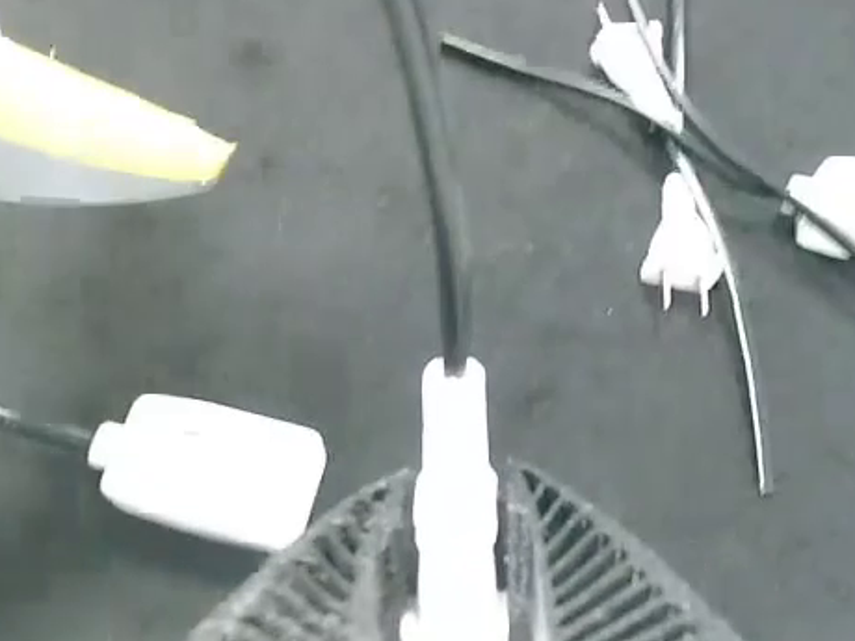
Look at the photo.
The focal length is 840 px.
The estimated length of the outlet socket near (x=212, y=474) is 62 mm.
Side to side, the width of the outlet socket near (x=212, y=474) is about 35 mm.
